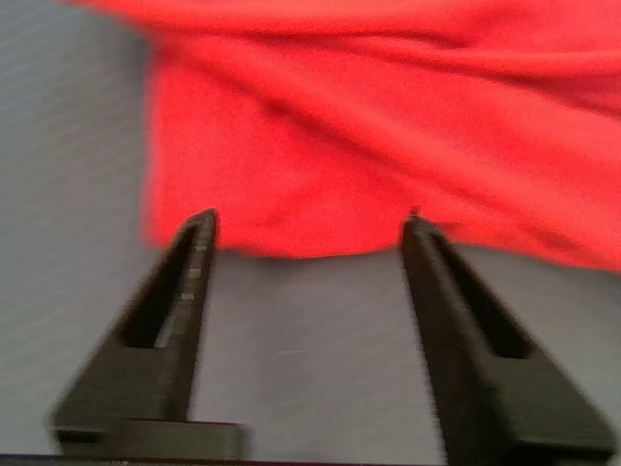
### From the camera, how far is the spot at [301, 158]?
Maybe 0.176 m.

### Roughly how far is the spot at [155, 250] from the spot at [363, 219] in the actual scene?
0.086 m

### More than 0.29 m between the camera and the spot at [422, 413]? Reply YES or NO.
NO

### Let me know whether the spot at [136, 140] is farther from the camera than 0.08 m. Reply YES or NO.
YES

